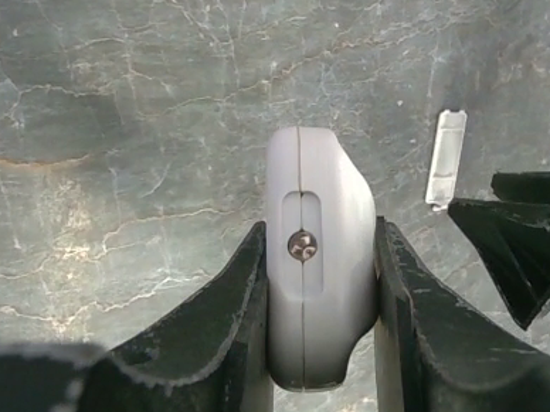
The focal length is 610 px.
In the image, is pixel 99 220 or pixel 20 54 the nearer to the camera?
pixel 20 54

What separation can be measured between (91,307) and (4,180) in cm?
6.6

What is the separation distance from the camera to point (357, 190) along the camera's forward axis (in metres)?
0.116

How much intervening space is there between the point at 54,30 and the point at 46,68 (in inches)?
0.55

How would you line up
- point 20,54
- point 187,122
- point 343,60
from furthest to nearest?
point 343,60
point 187,122
point 20,54

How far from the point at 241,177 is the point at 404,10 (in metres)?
0.124

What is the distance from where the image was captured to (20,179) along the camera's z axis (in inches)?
9.19

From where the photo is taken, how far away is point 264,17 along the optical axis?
0.872 ft

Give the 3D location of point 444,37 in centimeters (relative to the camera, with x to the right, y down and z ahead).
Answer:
(9.5, -9.5, 33.0)

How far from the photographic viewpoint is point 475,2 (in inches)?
13.25

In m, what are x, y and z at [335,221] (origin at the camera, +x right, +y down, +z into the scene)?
(0.011, 0.003, 0.112)

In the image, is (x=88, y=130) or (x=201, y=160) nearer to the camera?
(x=88, y=130)

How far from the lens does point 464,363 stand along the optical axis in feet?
0.235

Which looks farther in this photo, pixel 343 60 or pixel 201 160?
pixel 343 60

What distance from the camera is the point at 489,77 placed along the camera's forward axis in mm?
363

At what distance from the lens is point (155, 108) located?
25.2 cm

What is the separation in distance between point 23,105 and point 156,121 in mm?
51

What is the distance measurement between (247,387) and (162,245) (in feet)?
0.634

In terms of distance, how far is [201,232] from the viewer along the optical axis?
28.3 cm

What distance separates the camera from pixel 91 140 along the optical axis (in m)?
0.242

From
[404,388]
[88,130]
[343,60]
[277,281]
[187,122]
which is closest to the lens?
[404,388]

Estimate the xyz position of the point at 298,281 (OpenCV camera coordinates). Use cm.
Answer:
(0.5, 1.3, 11.2)

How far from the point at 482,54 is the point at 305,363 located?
0.295 meters
